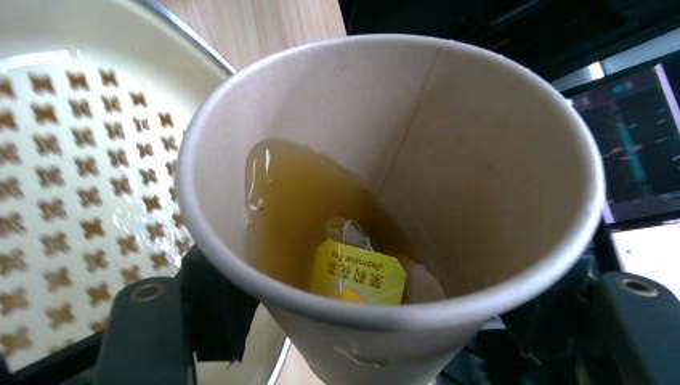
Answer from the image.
> Quick one: depth of the surface at (x=226, y=52)?
Approximately 324mm.
> ok so the surface at (x=169, y=355) and the surface at (x=433, y=162), which one is further away from the camera in this shot
The surface at (x=433, y=162), it's more distant.
> The surface at (x=276, y=76) is how far from the camera?
Looks like 86mm.
> The surface at (x=148, y=356) and the surface at (x=363, y=217): which is further from the camera?
Farther: the surface at (x=363, y=217)
> What is the direct line distance between the surface at (x=226, y=52) and the surface at (x=148, y=356)?
Somewhere around 322mm.
> Depth reading at the surface at (x=276, y=185)?
Estimated at 102mm.
